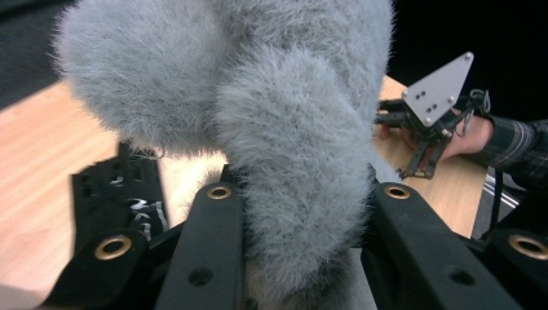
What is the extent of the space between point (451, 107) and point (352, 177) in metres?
0.322

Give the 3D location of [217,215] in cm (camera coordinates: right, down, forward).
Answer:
(-1.4, 1.5, 6.9)

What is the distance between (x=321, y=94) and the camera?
0.245ft

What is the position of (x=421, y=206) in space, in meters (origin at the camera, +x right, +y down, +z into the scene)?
(0.038, 0.013, 0.071)

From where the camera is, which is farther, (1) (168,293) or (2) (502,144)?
(2) (502,144)

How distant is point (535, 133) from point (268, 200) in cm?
48.7

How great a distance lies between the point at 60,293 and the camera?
1.87 inches

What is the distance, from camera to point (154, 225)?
0.316 meters

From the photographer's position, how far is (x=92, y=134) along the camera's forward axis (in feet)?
1.223

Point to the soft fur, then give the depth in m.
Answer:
(304, 160), 0.074 m

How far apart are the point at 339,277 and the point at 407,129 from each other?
0.401m

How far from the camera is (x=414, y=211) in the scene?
0.226ft

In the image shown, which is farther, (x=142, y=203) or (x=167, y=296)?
(x=142, y=203)

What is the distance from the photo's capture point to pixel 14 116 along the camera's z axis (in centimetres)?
36.9

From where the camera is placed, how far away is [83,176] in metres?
0.326

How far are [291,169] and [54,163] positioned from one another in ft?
1.260

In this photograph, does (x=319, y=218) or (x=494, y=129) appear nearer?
(x=319, y=218)

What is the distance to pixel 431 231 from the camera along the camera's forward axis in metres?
0.061
